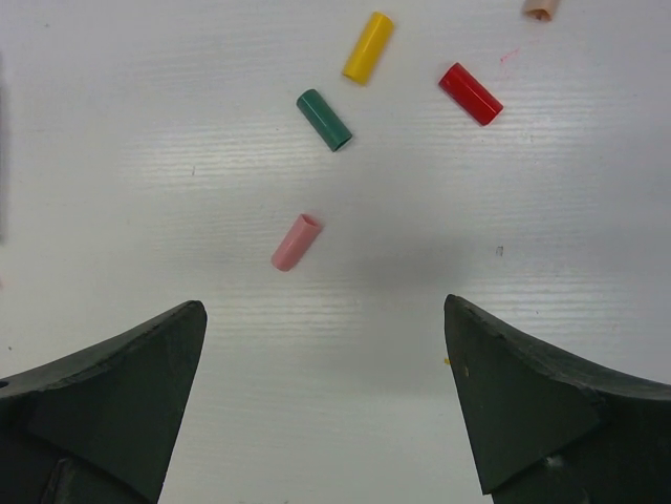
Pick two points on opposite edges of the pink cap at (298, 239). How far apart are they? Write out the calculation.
Real size ≈ 3.2 cm
Opposite edges: (278, 268), (313, 218)
Size in pixels = √((313 - 278)² + (268 - 218)²) = 61 px
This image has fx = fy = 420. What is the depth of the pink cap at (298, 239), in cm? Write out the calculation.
Distance from the camera = focal length · real size / size in pixels = 420 · 3.2 / 61 = 22.0 cm
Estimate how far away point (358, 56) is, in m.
0.191
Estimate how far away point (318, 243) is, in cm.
21.8
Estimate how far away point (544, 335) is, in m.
0.209
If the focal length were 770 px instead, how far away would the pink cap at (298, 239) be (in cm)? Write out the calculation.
Distance from the camera = focal length · real size / size in pixels = 770 · 3.2 / 61 = 40.4 cm
